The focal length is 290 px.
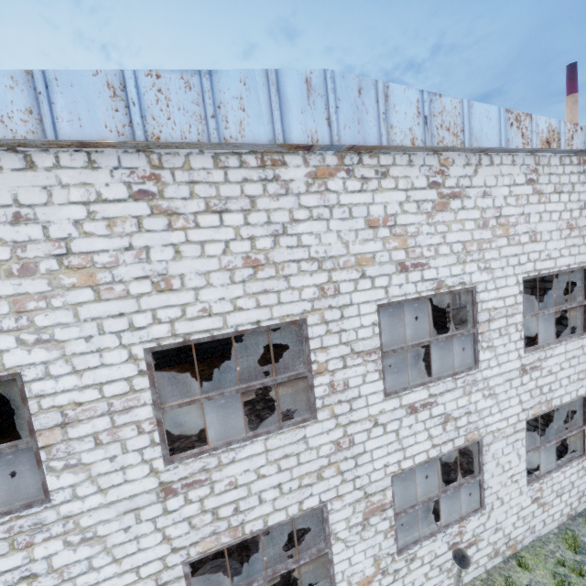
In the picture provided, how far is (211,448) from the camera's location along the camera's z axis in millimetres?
5293

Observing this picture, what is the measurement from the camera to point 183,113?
174 inches

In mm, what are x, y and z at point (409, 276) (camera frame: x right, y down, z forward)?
(2566, -352, 6441)

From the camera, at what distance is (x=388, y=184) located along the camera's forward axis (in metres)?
6.08

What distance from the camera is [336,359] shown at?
19.6 feet

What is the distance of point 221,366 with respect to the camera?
508 inches

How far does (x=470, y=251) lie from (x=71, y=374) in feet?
27.2

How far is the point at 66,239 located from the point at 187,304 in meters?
1.94

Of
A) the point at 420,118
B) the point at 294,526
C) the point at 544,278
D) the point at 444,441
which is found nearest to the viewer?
the point at 420,118

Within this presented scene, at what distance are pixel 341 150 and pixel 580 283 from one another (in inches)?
344

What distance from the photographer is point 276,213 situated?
5.34 metres

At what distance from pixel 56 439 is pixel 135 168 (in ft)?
14.1

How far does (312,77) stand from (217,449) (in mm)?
6792

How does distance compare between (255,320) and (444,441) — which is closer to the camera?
(255,320)

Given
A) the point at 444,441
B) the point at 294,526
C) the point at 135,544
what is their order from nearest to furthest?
1. the point at 135,544
2. the point at 444,441
3. the point at 294,526

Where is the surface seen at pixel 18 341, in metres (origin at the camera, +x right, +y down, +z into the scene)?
(-3.94, 0.70, 4.21)

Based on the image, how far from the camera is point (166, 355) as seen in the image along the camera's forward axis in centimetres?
1359

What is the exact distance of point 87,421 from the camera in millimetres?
4574

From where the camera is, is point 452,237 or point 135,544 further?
point 452,237

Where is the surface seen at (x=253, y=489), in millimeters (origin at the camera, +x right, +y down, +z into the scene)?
(-759, 3744, 5586)

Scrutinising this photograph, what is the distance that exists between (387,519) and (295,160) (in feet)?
26.4

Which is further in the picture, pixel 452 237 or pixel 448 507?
pixel 448 507

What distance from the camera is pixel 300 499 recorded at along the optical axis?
595cm
